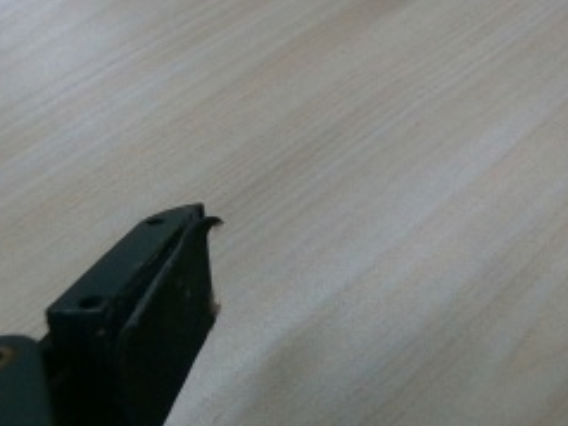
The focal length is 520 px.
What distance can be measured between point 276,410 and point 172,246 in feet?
0.185

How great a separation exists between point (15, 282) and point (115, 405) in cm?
9.3

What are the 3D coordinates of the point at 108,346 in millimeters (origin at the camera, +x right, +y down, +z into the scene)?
(-21, 16, 67)

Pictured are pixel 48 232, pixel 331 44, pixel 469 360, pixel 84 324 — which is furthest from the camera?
pixel 331 44

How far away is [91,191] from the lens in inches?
6.26

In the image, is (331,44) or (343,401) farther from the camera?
(331,44)

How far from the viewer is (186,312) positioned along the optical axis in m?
0.089

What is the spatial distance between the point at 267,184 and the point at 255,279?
29 mm

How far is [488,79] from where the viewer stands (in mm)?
158

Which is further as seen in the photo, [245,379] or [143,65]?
[143,65]

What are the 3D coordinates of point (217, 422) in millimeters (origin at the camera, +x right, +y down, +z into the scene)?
(-15, 48, 123)

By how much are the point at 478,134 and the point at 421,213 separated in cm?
3.3

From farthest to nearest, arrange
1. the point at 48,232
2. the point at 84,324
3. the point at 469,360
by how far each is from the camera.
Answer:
the point at 48,232, the point at 469,360, the point at 84,324

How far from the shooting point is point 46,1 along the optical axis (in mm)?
205

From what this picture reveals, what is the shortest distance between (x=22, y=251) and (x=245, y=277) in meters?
0.063

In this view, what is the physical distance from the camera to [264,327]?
0.432ft

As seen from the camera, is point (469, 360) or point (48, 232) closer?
point (469, 360)

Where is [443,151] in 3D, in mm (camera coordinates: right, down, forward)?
(47, -18, 148)

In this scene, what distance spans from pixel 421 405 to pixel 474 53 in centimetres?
11.3

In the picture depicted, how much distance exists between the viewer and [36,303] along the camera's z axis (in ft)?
0.474

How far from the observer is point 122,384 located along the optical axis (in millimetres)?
69

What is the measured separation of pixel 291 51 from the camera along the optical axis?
17.6 centimetres

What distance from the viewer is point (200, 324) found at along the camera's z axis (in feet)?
0.316
